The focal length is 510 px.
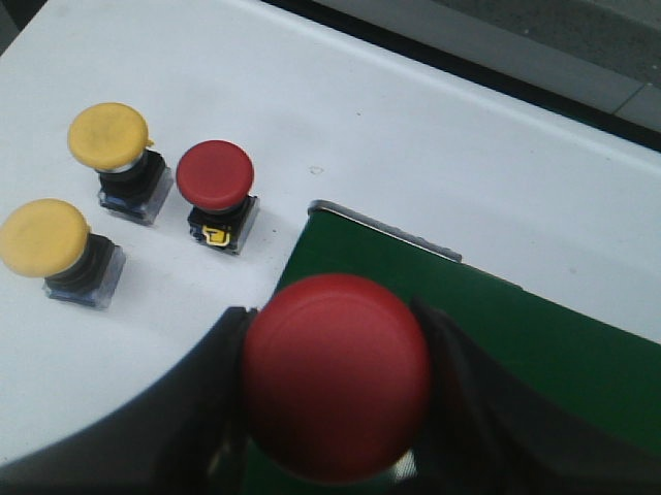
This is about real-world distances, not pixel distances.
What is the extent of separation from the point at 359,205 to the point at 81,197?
0.575 ft

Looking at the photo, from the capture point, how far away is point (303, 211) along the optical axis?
0.327 metres

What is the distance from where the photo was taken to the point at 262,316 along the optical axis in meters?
0.105

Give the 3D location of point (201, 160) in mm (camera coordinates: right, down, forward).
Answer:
(-64, -32, 252)

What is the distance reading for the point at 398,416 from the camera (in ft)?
0.315

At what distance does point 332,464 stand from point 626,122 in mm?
374

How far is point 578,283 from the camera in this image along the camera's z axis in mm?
327

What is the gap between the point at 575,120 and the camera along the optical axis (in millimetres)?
379

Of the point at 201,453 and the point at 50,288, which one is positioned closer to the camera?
the point at 201,453

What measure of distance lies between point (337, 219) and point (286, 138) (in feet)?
0.379

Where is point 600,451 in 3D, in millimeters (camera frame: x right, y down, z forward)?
(35, 29, 66)

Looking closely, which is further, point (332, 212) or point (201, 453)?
point (332, 212)

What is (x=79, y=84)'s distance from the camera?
0.347m

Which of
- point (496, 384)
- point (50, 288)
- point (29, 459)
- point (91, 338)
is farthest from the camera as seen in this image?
point (91, 338)

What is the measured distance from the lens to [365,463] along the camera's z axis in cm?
9.4

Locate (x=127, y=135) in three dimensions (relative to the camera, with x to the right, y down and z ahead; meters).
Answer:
(-0.101, -0.044, 0.253)

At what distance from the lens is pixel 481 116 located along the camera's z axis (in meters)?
0.370

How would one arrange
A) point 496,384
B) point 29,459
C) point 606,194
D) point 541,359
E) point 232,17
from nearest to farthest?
point 29,459
point 496,384
point 541,359
point 606,194
point 232,17

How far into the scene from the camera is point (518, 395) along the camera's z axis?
3.27 inches

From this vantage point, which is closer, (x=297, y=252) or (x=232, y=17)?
(x=297, y=252)

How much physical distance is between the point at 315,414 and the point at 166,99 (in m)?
0.302

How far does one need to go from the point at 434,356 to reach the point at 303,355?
2.7 centimetres

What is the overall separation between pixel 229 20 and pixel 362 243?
0.228 metres
